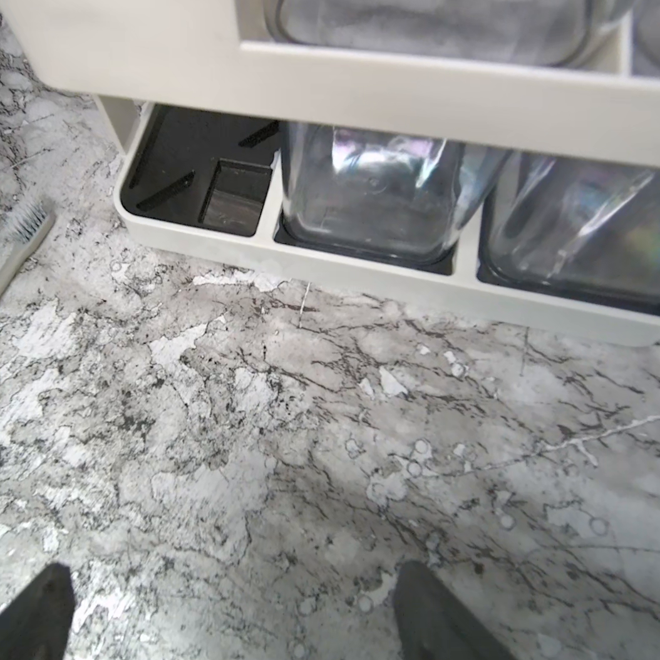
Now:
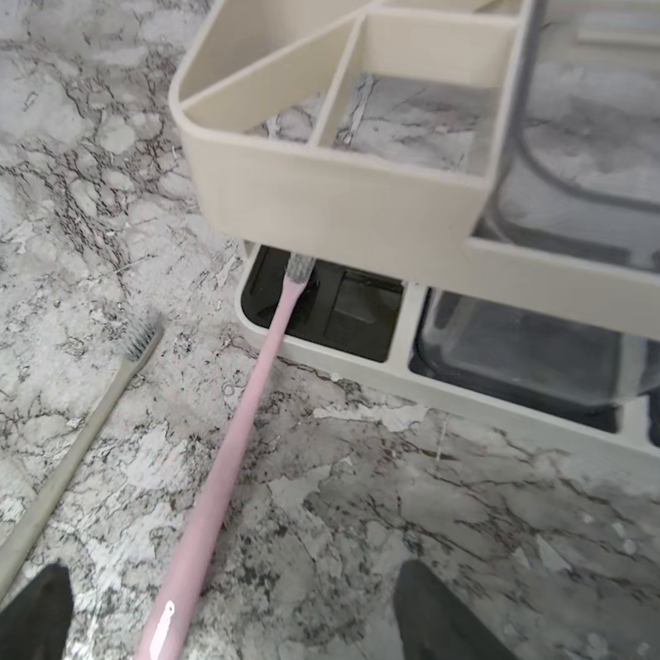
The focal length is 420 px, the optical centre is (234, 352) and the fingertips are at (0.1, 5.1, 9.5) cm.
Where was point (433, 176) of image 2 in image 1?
out of view
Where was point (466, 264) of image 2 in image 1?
[244, 72]
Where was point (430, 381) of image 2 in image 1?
[292, 248]
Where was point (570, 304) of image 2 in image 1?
[340, 103]
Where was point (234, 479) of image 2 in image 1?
[118, 343]
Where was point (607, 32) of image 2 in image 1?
out of view
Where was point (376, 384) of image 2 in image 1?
[244, 255]
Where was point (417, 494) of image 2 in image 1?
[281, 342]
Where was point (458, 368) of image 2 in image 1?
[317, 235]
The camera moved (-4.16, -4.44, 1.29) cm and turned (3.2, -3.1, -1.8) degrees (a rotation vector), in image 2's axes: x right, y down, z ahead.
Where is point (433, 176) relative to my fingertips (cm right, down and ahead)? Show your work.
Same point in image 1: out of view, so can't triangulate
Depth by eye ≈ 7.8 cm
Right of the camera ≈ 3.7 cm
Down from the camera ≈ -3.0 cm
Offset = (right, down, depth) − fingertips = (3.7, -3.0, 7.8) − (0.1, 5.1, 9.5) = (3.6, -8.1, -1.7) cm
If I closed now, would that point be between the fingertips? no
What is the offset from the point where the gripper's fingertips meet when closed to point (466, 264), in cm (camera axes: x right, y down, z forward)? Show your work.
Same point in image 1: (244, 72)
Lens distortion: small
Without the rotation = (244, 72) rotated by (-3.2, 3.1, 1.8) degrees = (274, 105)
Disparity in x = 274 − 466 = -192 px
Pixels from centre = 274 − 234 = 40 px
Depth = (focal length × move right − pixels from centre × move ahead) / disparity = (420 × (-4.16) − 40 × 1.29) / (-192) = (-1747.2 − 51.6) / (-192) = -1798.8 / (-192) = 9.4 cm
Right of the camera ≈ 5.2 cm
Down from the camera ≈ -1.8 cm
Offset = (right, down, depth) − fingertips = (5.2, -1.8, 9.4) − (0.1, 5.1, 9.5) = (5.1, -6.9, -0.1) cm
If I closed now, would that point be between the fingertips? no
